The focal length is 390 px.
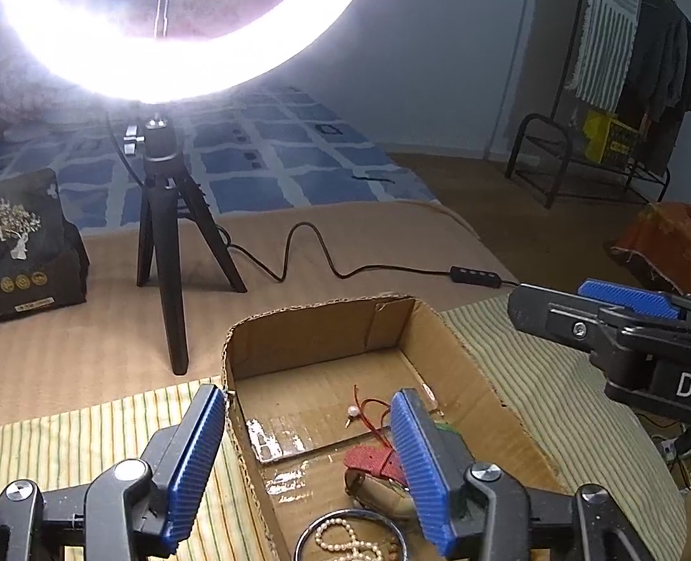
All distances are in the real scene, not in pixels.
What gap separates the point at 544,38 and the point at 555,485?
2.261m

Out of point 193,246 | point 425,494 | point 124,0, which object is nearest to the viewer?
point 425,494

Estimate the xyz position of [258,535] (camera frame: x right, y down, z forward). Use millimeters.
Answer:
(-52, 164, 208)

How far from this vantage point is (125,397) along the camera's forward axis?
26.9 centimetres

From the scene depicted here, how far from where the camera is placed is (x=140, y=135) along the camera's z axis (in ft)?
0.806

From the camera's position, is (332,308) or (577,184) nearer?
(332,308)

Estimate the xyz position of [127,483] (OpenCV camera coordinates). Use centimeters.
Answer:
(-4.6, 4.4, 6.6)

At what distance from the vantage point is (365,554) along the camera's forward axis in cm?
20.3

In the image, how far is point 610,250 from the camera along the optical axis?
1429 mm

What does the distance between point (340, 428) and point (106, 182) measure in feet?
1.872

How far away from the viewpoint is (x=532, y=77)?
1.774 metres

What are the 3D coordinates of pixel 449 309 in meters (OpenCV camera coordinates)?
(0.116, 0.031, 0.424)

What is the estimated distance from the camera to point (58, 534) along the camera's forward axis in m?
0.054

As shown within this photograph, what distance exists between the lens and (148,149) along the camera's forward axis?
24.9 cm

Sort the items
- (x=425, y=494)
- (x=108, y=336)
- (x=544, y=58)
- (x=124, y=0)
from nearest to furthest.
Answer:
(x=425, y=494) < (x=124, y=0) < (x=108, y=336) < (x=544, y=58)

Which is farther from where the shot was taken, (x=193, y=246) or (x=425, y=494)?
(x=193, y=246)

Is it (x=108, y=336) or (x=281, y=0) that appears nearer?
(x=281, y=0)

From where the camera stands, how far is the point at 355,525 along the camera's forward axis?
22.2 centimetres

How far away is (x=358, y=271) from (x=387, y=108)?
1.472 metres

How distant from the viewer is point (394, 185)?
692 mm

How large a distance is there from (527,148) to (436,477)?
2.394m

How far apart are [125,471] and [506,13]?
2177 millimetres

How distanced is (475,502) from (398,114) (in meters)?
1.861
